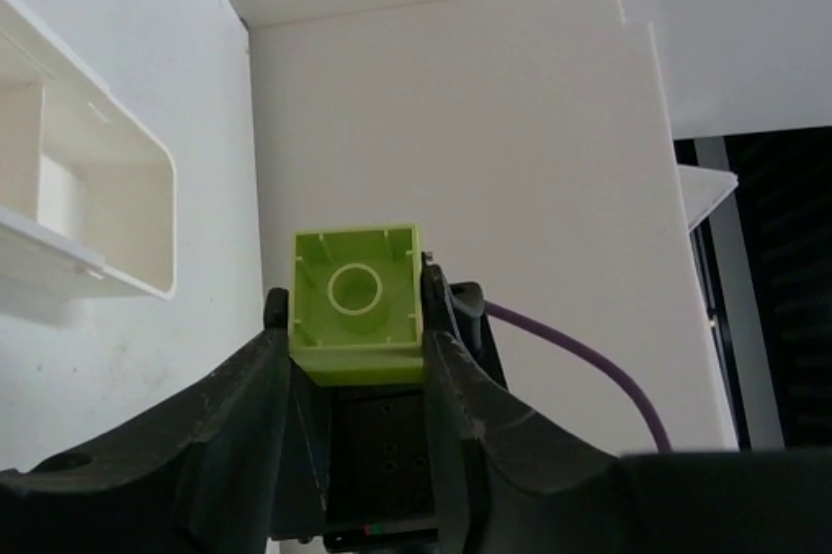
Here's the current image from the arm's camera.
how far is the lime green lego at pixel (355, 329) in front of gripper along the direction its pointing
0.6 cm
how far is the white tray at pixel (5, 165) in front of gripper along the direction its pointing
14.5 cm
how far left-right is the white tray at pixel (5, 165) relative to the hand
17.3 cm left
